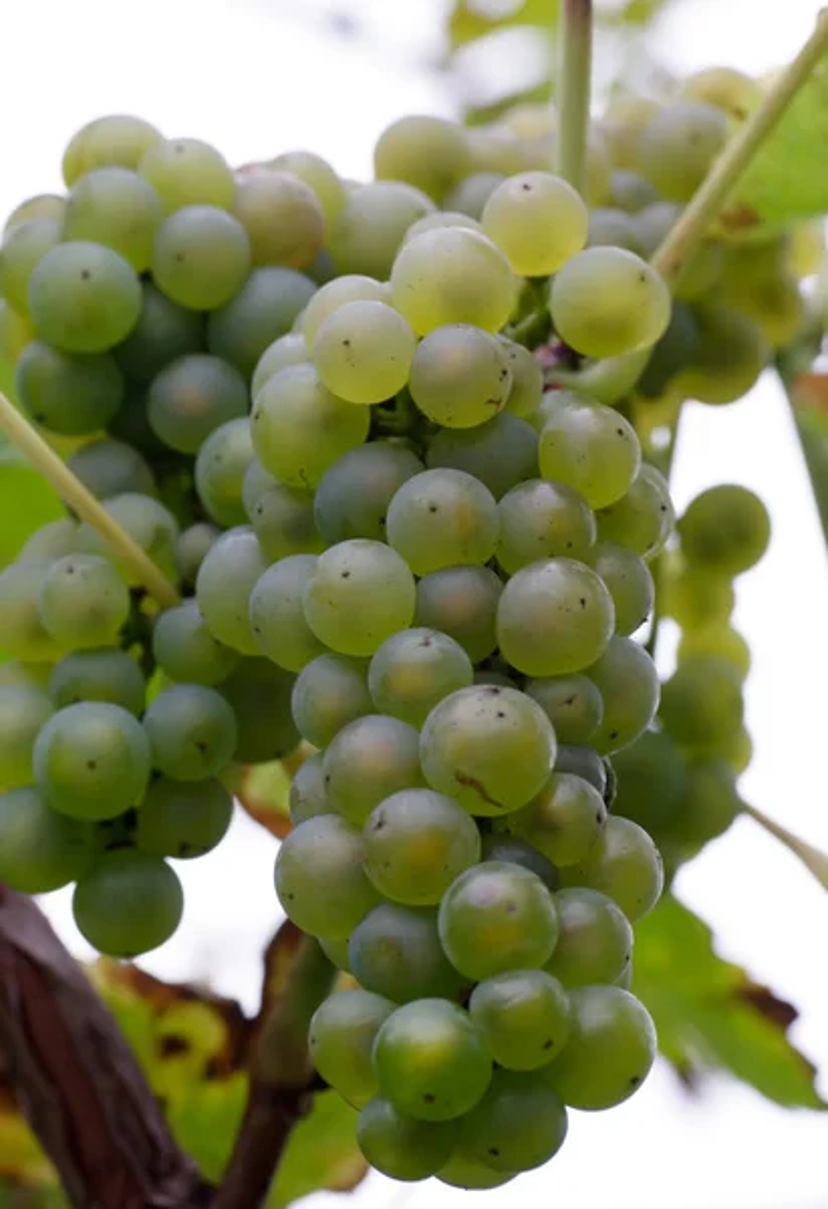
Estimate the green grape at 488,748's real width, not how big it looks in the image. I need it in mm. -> 15 millimeters
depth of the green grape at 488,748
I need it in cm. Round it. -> 26 centimeters
